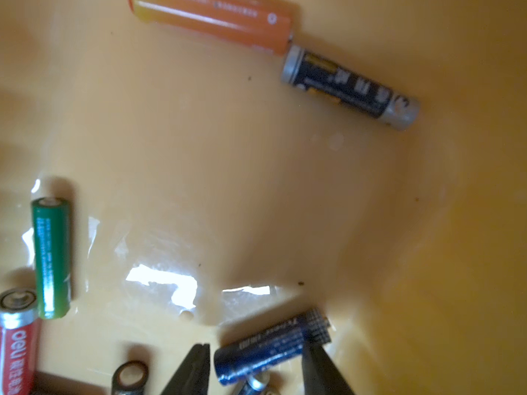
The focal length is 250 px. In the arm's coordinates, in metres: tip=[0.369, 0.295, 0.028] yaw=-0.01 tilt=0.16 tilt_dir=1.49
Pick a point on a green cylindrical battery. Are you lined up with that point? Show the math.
Green cylindrical battery: pixel (51, 209)
Going straight down, the gripper lands at: (253, 349)
Offset right in the picture: about -0.067 m
Offset up in the picture: about 0.054 m
Picture right, in the arm's axes = (cos(yaw), sin(yaw)) = (cos(-0.01), sin(-0.01)) = (1.000, -0.010)
Picture up, in the arm's axes = (-sin(yaw), cos(yaw)) = (0.010, 1.000)
Move = offset right * picture right + offset up * picture up = -0.067 * (1.000, -0.010) + 0.054 * (0.010, 1.000) = (-0.066, 0.055) m
Target = tip + move = (0.369, 0.295) + (-0.066, 0.055) = (0.303, 0.350) m
Length of the move = sqrt((-0.066)^2 + 0.055^2) = 0.086 m
Lined up (within 0.02 m)? 0.086 >= 0.02, so no
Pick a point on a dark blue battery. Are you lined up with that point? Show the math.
Dark blue battery: pixel (271, 347)
Going straight down, the gripper lands at: (253, 349)
Offset right in the picture: about 0.007 m
Offset up in the picture: about 0.001 m
Picture right, in the arm's axes = (cos(yaw), sin(yaw)) = (cos(-0.01), sin(-0.01)) = (1.000, -0.010)
Picture up, in the arm's axes = (-sin(yaw), cos(yaw)) = (0.010, 1.000)
Move = offset right * picture right + offset up * picture up = 0.007 * (1.000, -0.010) + 0.001 * (0.010, 1.000) = (0.007, 0.001) m
Target = tip + move = (0.369, 0.295) + (0.007, 0.001) = (0.376, 0.296) m
Length of the move = sqrt(0.007^2 + 0.001^2) = 0.007 m
Lined up (within 0.02 m)? 0.007 < 0.02, so yes
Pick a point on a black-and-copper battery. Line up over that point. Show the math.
Black-and-copper battery: pixel (131, 376)
Going straight down, the gripper lands at: (253, 349)
Offset right in the picture: about -0.052 m
Offset up in the picture: about -0.016 m
Picture right, in the arm's axes = (cos(yaw), sin(yaw)) = (cos(-0.01), sin(-0.01)) = (1.000, -0.010)
Picture up, in the arm's axes = (-sin(yaw), cos(yaw)) = (0.010, 1.000)
Move = offset right * picture right + offset up * picture up = -0.052 * (1.000, -0.010) + (-0.016) * (0.010, 1.000) = (-0.052, -0.015) m
Target = tip + move = (0.369, 0.295) + (-0.052, -0.015) = (0.317, 0.280) m
Length of the move = sqrt((-0.052)^2 + (-0.015)^2) = 0.054 m
Already lined up (within 0.02 m)? 0.054 >= 0.02, so no
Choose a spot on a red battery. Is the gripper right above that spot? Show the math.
Red battery: pixel (14, 337)
Going straight down, the gripper lands at: (253, 349)
Offset right in the picture: about -0.089 m
Offset up in the picture: about 0.008 m
Picture right, in the arm's axes = (cos(yaw), sin(yaw)) = (cos(-0.01), sin(-0.01)) = (1.000, -0.010)
Picture up, in the arm's axes = (-sin(yaw), cos(yaw)) = (0.010, 1.000)
Move = offset right * picture right + offset up * picture up = -0.089 * (1.000, -0.010) + 0.008 * (0.010, 1.000) = (-0.089, 0.009) m
Target = tip + move = (0.369, 0.295) + (-0.089, 0.009) = (0.280, 0.304) m
Length of the move = sqrt((-0.089)^2 + 0.009^2) = 0.089 m
Lined up (within 0.02 m)? 0.089 >= 0.02, so no
